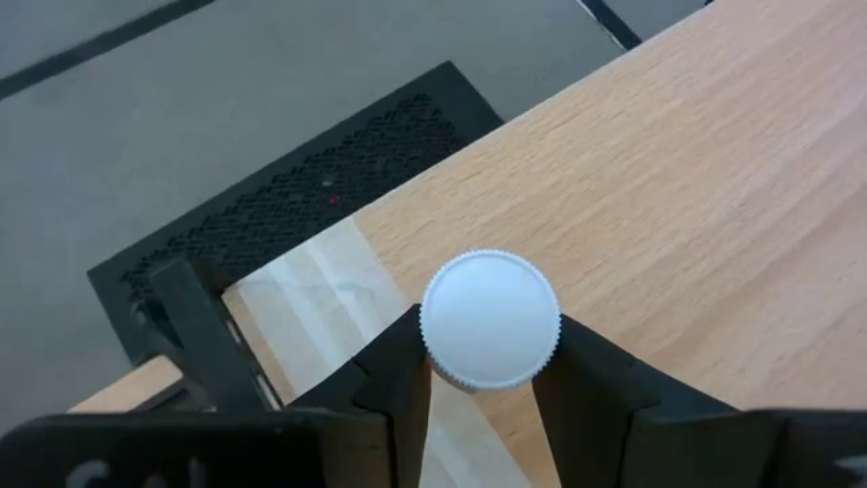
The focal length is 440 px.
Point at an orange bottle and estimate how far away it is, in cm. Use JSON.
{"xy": [489, 321], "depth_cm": 8.4}
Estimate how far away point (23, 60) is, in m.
1.377
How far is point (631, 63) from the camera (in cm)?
17.4
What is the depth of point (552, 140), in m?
0.163
